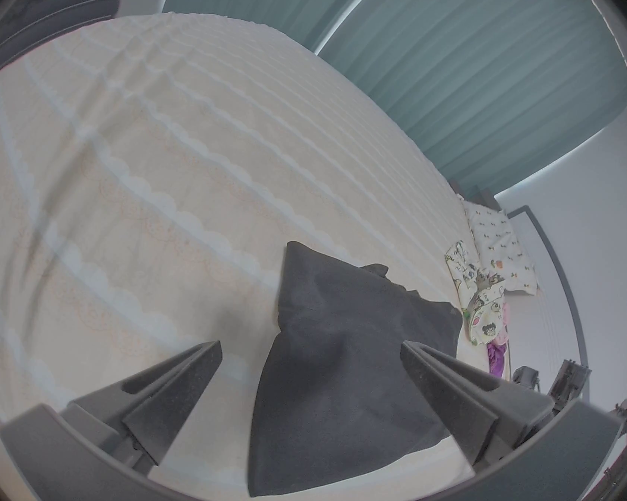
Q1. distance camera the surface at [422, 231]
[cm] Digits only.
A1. 42.3

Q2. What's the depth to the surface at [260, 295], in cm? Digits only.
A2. 15.3

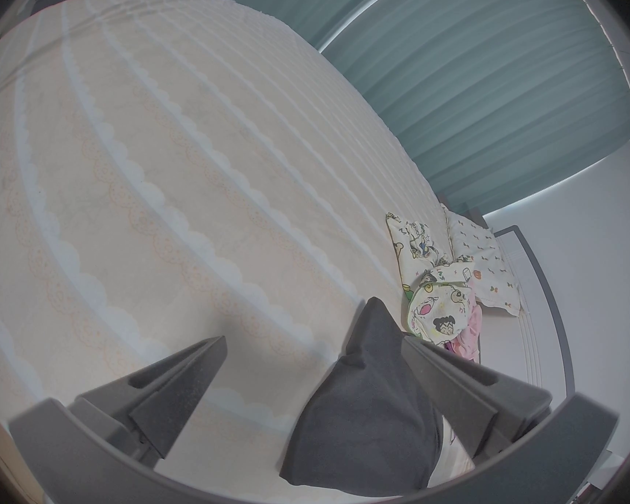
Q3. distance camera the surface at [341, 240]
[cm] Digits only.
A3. 24.5

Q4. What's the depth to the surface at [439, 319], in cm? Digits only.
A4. 30.0

